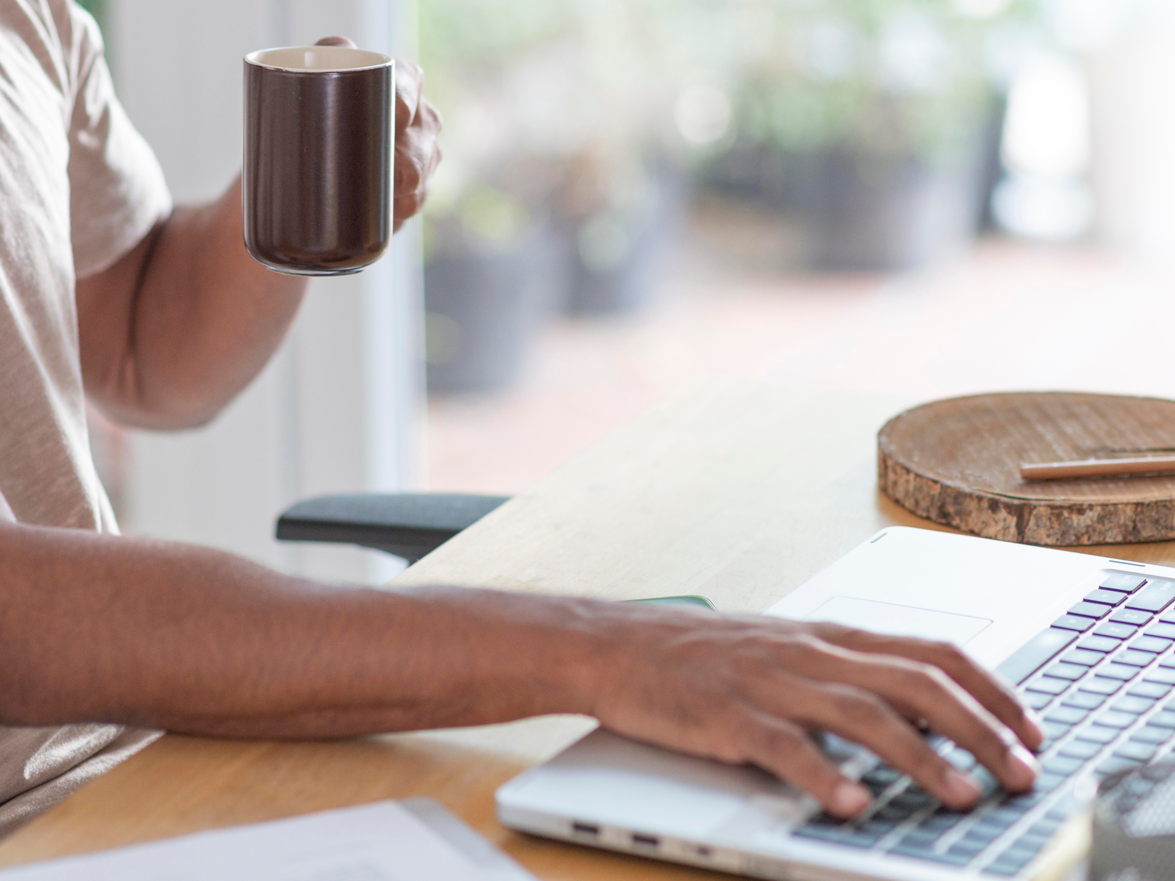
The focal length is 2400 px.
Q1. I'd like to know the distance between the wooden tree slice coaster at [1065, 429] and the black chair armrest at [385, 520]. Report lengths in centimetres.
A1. 38

